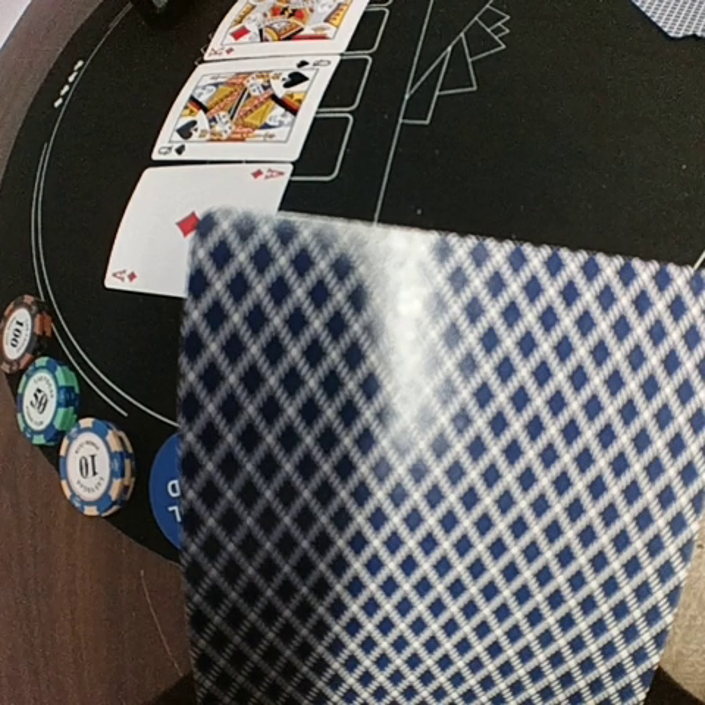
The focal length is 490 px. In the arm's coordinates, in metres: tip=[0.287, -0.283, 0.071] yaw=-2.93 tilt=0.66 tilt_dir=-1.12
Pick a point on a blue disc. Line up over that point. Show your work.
Blue disc: pixel (165, 470)
Going straight down, the gripper lands at: (426, 624)
Gap right in the picture ~ -0.109 m
Gap up in the picture ~ 0.029 m
Picture right, in the arm's axes = (cos(yaw), sin(yaw)) = (cos(-2.93), sin(-2.93)) = (-0.978, -0.210)
Picture up, in the arm's axes = (-sin(yaw), cos(yaw)) = (0.210, -0.978)
Move = gap right * picture right + gap up * picture up = -0.109 * (-0.978, -0.210) + 0.029 * (0.210, -0.978) = (0.113, -0.005) m
New position = tip + move = (0.287, -0.283) + (0.113, -0.005) = (0.400, -0.288) m
Length of the move = sqrt(0.113**2 + (-0.005)**2) = 0.113 m
Lined up before the move (within 0.02 m)? 0.113 >= 0.02, so no
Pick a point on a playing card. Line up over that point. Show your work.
Playing card: pixel (250, 109)
Going straight down, the gripper lands at: (426, 624)
Gap right in the picture ~ -0.091 m
Gap up in the picture ~ 0.188 m
Picture right, in the arm's axes = (cos(yaw), sin(yaw)) = (cos(-2.93), sin(-2.93)) = (-0.978, -0.210)
Picture up, in the arm's axes = (-sin(yaw), cos(yaw)) = (0.210, -0.978)
Move = gap right * picture right + gap up * picture up = -0.091 * (-0.978, -0.210) + 0.188 * (0.210, -0.978) = (0.128, -0.165) m
New position = tip + move = (0.287, -0.283) + (0.128, -0.165) = (0.415, -0.448) m
Length of the move = sqrt(0.128**2 + (-0.165)**2) = 0.209 m
Lined up before the move (within 0.02 m)? 0.209 >= 0.02, so no
